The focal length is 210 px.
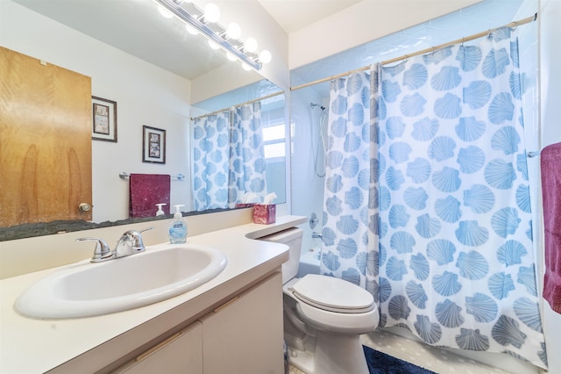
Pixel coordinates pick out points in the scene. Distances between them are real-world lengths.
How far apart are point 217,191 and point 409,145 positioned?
125cm

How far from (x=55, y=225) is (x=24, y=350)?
0.48 m

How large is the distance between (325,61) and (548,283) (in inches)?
70.1

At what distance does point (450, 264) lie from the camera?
1242 millimetres

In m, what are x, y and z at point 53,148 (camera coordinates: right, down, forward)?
(-0.72, -0.12, 0.66)

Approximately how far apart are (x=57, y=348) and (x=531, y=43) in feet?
6.91

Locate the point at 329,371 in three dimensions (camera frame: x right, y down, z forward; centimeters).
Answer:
(25, 95, 108)

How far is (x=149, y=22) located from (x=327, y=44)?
1.25 m

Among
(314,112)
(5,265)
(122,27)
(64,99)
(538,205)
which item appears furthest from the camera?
(314,112)

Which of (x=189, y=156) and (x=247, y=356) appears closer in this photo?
(x=247, y=356)

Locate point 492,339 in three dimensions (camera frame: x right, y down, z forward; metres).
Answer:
(1.16, 0.83, 1.14)

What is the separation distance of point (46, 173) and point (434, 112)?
6.03 feet

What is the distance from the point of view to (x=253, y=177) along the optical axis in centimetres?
155

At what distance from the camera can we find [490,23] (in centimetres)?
131

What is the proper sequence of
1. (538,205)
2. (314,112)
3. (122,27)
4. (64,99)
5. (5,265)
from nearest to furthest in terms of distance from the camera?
(5,265), (64,99), (122,27), (538,205), (314,112)

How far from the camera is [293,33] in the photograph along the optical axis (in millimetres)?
1823

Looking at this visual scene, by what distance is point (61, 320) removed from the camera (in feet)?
1.32

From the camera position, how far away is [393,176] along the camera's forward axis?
4.63 ft

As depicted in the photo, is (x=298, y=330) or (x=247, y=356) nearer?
(x=247, y=356)

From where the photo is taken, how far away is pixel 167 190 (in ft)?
3.20

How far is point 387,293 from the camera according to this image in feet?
4.62

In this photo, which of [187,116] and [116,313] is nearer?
[116,313]

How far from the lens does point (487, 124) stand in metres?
1.17
